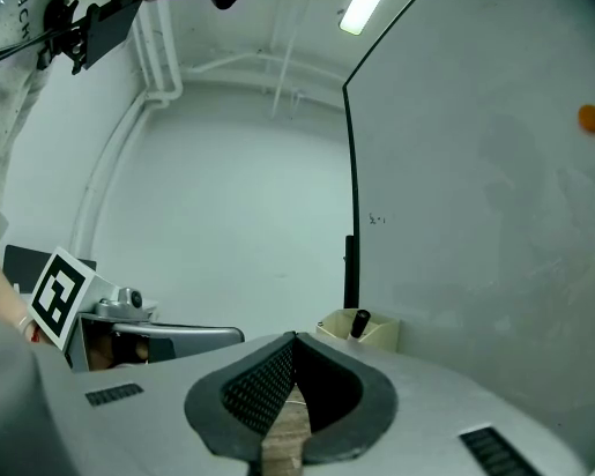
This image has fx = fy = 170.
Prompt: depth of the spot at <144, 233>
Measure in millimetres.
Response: 1267 mm.

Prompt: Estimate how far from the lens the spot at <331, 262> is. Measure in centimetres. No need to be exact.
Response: 168 cm.

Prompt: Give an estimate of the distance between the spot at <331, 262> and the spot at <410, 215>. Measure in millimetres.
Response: 1447 mm.

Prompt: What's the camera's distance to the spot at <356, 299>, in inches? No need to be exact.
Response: 14 in.

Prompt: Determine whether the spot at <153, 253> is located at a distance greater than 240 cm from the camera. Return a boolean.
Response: False

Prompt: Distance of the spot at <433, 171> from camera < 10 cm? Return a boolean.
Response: False

